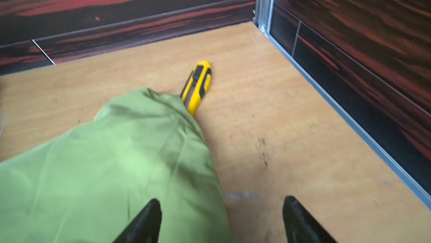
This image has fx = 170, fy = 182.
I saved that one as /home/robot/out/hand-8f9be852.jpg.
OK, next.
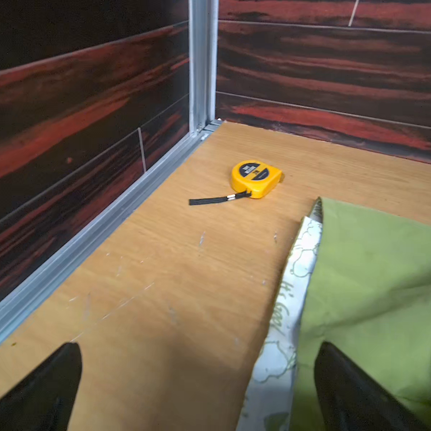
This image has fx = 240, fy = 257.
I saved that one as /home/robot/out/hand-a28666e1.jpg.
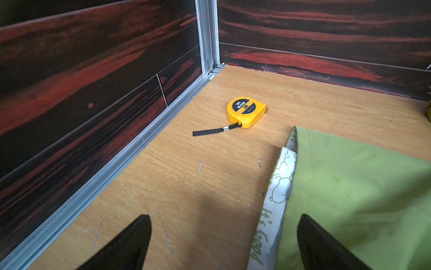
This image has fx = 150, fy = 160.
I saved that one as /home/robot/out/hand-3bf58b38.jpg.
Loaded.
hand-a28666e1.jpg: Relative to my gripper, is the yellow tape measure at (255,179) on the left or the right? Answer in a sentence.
The yellow tape measure at (255,179) is positioned to the gripper's right.
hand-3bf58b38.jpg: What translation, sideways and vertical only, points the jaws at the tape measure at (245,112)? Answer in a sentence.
In its own frame, the gripper should go toward the tape measure at (245,112) by 4.3 centimetres right and 0.9 centimetres up.
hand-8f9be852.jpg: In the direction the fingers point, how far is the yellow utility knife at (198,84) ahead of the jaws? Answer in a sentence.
The approach-axis offset between the TCP and the yellow utility knife at (198,84) is 19.0 centimetres.
